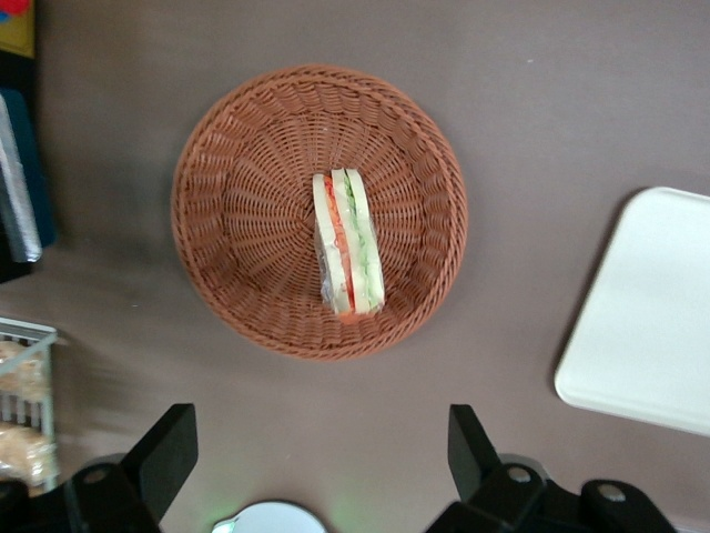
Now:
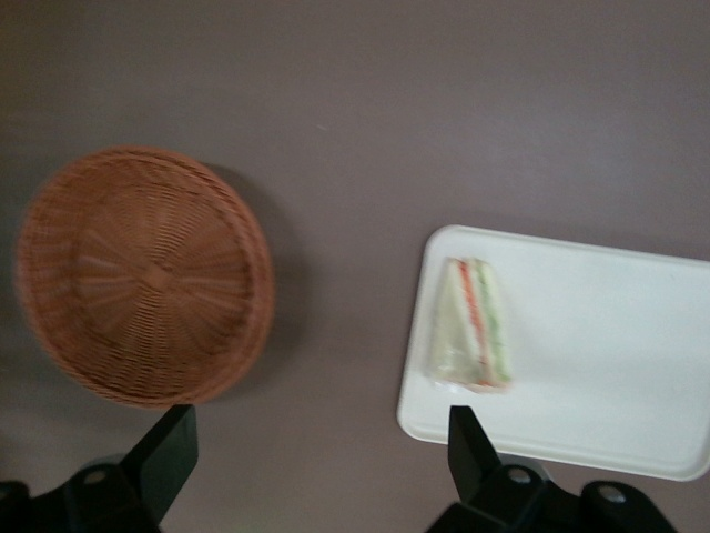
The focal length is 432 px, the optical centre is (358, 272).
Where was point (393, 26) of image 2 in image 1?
out of view
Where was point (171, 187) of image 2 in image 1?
[349, 117]
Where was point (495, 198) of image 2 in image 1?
out of view
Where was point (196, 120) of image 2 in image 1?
[384, 38]
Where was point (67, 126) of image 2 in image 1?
[227, 34]
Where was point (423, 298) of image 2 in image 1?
[607, 261]
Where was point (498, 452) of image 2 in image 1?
[649, 421]
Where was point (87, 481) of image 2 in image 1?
on the gripper
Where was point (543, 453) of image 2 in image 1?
[695, 426]
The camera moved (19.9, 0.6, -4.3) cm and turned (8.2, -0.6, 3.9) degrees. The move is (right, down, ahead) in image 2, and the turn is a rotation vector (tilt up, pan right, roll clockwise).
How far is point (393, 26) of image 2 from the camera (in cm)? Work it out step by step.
Same point in image 1: out of view, so can't triangulate
Estimated depth ≈ 45.6 cm
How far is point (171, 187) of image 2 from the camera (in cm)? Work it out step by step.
Same point in image 1: (349, 117)
Lens distortion: small
With the camera's turn undone = (349, 117) rotated by (-8.2, 0.6, -3.9) degrees = (346, 185)
Disparity in x = 346 - 171 = 175 px
Pixels from centre = 346 - 358 = -12 px
Depth = (focal length · move right - pixels from centre · move ahead) / disparity = (432 · 19.9 - (-12) · (-4.3)) / 175 = (8596.8 - 51.6) / 175 = 8545.2 / 175 = 48.8 cm
